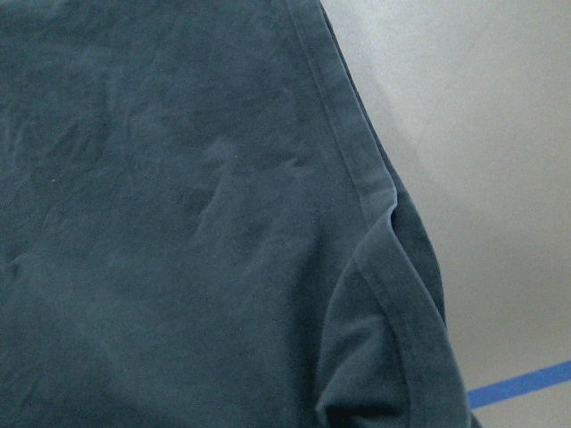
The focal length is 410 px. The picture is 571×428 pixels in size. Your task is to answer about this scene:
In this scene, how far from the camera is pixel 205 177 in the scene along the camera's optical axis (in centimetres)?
29.5

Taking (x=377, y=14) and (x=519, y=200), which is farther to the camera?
(x=377, y=14)

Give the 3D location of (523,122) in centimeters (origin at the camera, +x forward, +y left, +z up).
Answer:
(26.9, -15.4, 5.9)

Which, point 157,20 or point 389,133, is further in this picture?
point 157,20

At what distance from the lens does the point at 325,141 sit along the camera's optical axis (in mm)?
286

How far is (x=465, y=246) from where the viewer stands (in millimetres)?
259

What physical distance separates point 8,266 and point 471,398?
1.096 feet

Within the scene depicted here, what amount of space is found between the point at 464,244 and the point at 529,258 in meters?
0.038

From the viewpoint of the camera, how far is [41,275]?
306 millimetres

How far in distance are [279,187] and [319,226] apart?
0.130 ft

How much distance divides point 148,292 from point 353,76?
211mm

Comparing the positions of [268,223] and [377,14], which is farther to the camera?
[377,14]

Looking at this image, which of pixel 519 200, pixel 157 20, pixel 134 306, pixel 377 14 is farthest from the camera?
pixel 157 20

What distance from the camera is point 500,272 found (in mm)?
252

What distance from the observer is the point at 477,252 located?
25.7 cm

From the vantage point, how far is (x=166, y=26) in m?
0.334

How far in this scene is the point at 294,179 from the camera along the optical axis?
0.281 meters

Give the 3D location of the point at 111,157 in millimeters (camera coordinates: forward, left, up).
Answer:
(317, 135, 43)

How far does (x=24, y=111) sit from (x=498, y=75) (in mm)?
367

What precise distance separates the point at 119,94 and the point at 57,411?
0.235 metres

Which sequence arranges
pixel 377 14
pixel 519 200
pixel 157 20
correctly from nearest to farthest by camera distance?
pixel 519 200, pixel 377 14, pixel 157 20

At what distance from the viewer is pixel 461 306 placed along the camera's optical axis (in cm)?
25.2

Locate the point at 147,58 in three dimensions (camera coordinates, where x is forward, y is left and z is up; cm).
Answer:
(33.1, 11.1, 12.4)
